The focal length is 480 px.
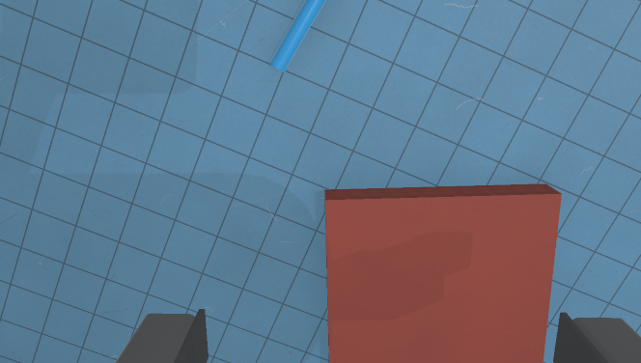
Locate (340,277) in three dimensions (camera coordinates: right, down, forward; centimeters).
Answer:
(0.6, 2.9, 14.6)

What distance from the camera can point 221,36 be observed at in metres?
0.13

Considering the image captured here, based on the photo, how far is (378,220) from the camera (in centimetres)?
14.1

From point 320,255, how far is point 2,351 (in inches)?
4.53

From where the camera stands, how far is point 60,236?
15.2 centimetres

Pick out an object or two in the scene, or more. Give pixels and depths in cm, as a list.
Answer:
- tile (439,288): 14.8 cm

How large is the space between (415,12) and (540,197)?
0.06 meters

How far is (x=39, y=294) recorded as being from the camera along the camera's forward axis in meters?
0.16

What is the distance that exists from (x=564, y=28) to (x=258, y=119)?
9.2cm

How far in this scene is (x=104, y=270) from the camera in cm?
15.6

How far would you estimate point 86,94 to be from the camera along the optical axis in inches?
5.46

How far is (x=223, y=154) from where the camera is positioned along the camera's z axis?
145 millimetres

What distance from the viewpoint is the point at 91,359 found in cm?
16.6

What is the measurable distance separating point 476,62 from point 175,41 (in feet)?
0.29

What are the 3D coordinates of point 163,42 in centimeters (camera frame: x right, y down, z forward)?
(-4.5, -4.0, 13.5)
